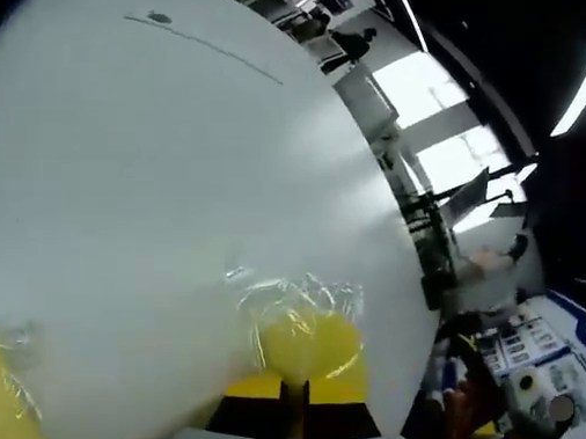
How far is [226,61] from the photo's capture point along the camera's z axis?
0.274 meters

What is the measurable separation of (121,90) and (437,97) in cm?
499.7

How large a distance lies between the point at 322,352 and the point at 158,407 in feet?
0.284

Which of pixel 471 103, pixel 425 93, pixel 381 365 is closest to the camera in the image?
pixel 381 365

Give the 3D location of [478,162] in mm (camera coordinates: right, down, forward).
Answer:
(3153, -1128, 3261)

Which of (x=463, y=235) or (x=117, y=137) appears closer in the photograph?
(x=117, y=137)

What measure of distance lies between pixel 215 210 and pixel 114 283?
85 millimetres

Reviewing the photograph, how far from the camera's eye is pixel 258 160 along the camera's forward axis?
0.228 meters

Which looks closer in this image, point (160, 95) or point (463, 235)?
point (160, 95)

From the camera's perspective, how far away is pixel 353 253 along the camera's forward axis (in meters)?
0.300

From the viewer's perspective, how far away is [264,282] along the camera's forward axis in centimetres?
16.6

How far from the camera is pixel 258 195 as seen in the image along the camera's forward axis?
20.4 centimetres

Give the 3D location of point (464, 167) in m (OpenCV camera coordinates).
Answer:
(2.925, -1.027, 3.419)

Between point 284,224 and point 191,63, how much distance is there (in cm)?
20.9

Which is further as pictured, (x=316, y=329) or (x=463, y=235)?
(x=463, y=235)

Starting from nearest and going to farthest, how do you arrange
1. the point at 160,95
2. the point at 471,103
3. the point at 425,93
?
the point at 160,95 → the point at 471,103 → the point at 425,93

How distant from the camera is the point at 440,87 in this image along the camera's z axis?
353.5 cm

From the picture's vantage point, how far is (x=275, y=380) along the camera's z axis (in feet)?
0.290

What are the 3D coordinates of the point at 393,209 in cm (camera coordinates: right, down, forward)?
(26.0, -3.3, 60.6)

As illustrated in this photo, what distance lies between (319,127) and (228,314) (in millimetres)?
370

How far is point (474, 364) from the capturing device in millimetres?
242

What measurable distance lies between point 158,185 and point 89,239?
5.5 cm

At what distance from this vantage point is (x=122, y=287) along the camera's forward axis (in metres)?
0.092
